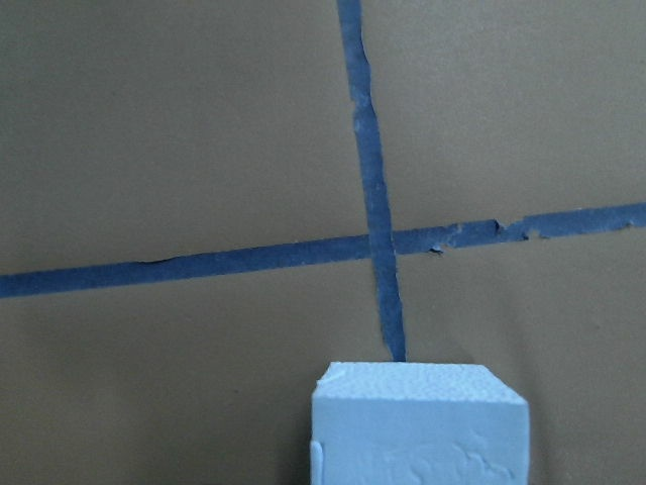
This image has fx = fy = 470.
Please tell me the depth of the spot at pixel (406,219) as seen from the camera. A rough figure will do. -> ~8 in.
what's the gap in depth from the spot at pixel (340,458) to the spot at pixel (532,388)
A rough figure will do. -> ~2 in.
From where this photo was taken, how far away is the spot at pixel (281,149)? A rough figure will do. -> ~8 in.
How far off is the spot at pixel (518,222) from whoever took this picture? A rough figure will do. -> ~7 in.
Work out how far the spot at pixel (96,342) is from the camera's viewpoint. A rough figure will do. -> ~8 in.
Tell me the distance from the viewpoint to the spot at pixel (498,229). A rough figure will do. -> ~7 in.
